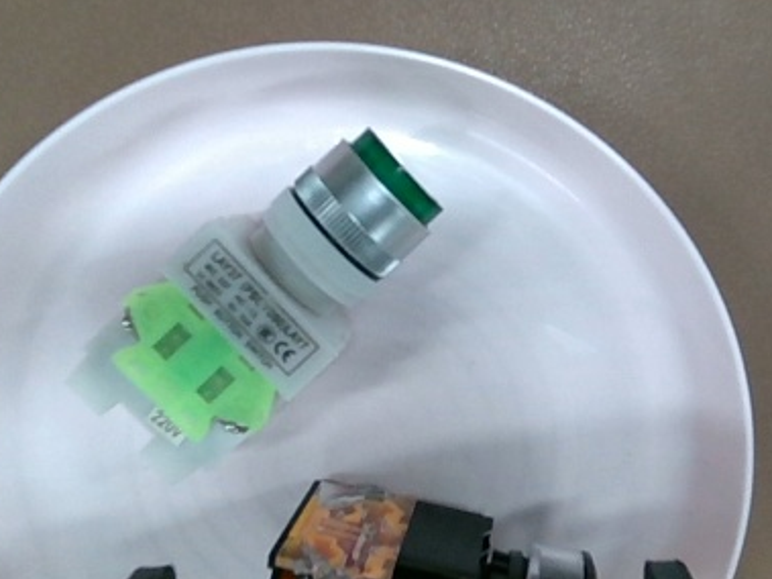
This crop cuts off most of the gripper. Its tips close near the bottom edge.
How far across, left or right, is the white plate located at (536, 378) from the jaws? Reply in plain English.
1.1 in to the right, roughly.
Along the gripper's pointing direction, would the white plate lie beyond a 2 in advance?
No
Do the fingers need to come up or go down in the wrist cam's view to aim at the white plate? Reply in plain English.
Up, toward the white plate.
